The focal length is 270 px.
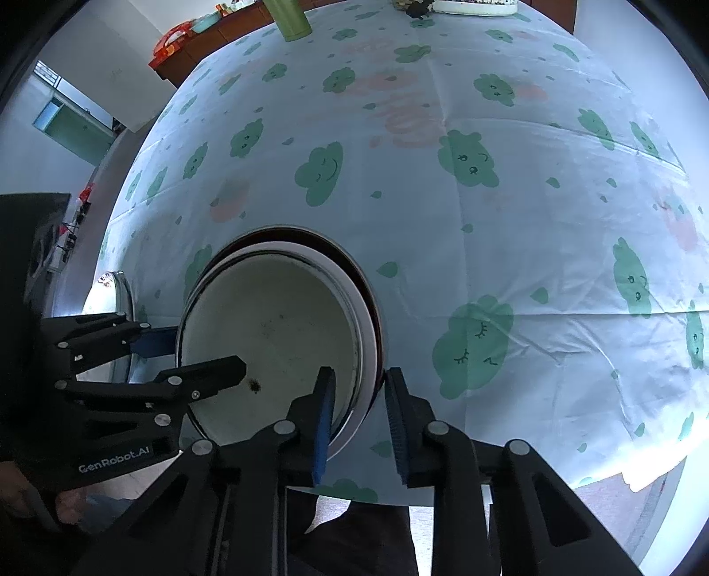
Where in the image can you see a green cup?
[290, 18]

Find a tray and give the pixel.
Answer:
(470, 7)

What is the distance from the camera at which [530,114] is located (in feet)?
0.588

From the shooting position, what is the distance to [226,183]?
0.254 metres

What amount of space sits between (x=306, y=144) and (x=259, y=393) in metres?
0.229

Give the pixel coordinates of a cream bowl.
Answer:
[274,337]

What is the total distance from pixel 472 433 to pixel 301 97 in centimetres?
38.2

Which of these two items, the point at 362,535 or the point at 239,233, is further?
the point at 362,535

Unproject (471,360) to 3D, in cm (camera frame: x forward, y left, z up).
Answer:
(15.9, -7.2, -3.4)

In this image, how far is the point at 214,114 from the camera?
0.314 meters

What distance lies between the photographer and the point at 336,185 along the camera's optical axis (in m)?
0.213

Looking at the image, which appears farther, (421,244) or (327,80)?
(327,80)

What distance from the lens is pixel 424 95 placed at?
21.2 centimetres

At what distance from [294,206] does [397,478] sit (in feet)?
0.742

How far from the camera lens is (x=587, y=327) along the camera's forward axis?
0.139m

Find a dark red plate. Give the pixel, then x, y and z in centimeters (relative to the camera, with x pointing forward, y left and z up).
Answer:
(346, 260), at (12.3, 0.5, 2.1)

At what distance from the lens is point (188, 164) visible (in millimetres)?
294

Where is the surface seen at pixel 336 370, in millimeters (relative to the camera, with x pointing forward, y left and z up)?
(135, 10, -33)

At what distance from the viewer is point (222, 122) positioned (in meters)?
0.297

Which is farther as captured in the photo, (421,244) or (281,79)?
(281,79)

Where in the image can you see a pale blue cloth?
(488, 222)

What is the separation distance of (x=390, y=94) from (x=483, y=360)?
0.888 feet

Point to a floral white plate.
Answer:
[111, 301]
